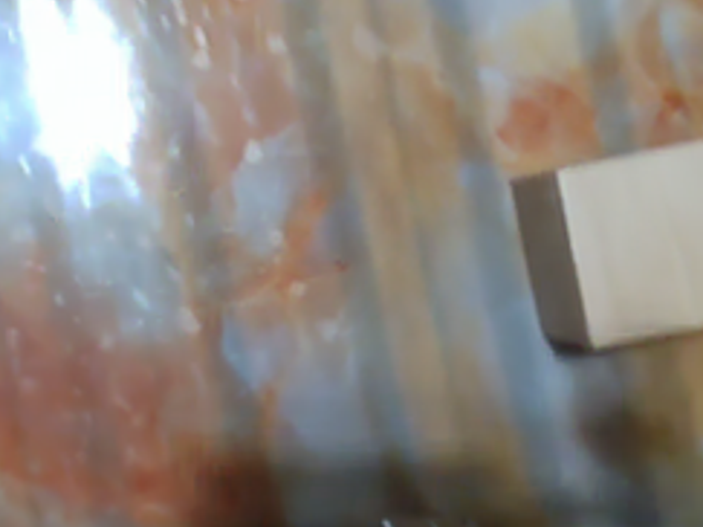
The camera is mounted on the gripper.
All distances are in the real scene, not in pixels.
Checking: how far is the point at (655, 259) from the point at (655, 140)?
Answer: About 0.064 m
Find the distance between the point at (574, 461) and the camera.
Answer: About 0.424 m
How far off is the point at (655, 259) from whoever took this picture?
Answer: About 0.376 m
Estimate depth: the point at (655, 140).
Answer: About 0.427 m
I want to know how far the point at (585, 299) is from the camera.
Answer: About 0.374 m
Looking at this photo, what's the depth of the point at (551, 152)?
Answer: About 0.421 m
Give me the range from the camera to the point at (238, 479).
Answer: About 0.406 m
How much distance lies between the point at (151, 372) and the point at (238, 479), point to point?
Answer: About 0.043 m
